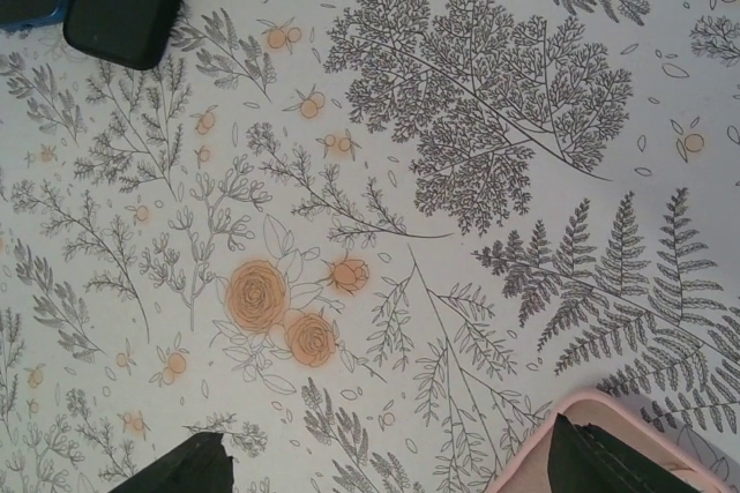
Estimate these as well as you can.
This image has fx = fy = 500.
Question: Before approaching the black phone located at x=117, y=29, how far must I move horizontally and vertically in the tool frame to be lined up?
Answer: 17.5 centimeters to the left; 8.2 centimeters up

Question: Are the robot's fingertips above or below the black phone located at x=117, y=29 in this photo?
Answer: below

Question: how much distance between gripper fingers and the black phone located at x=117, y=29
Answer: about 32.3 centimeters

